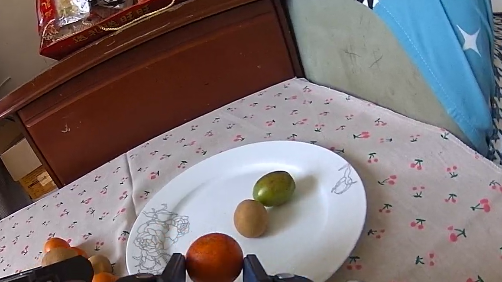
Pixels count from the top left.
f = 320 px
Cutting away the image from the top down, is the green fruit located at x=275, y=188 gone before the orange located at x=215, y=257?
Answer:
yes
Sweeping a ruler's edge bottom-to-top across the picture, which object does it meet first, the orange located at x=215, y=257 or the green fruit located at x=275, y=188?
Answer:
the orange
Pulled directly away from the camera, would the orange located at x=215, y=257 lead the way ahead of the green fruit located at x=275, y=188?
Answer:
no
